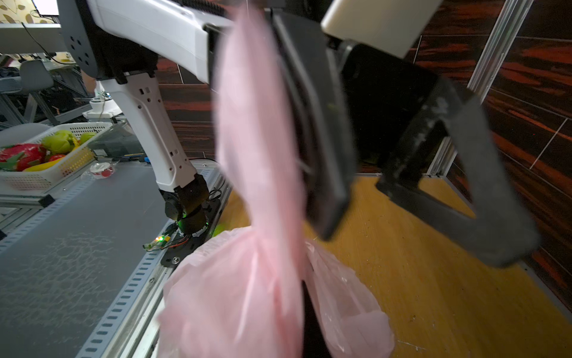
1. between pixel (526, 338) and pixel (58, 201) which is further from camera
Pixel (58, 201).
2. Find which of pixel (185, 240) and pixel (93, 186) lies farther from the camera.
Pixel (93, 186).
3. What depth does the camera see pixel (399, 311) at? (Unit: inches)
14.5 inches.
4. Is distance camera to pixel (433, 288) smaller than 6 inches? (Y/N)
N.
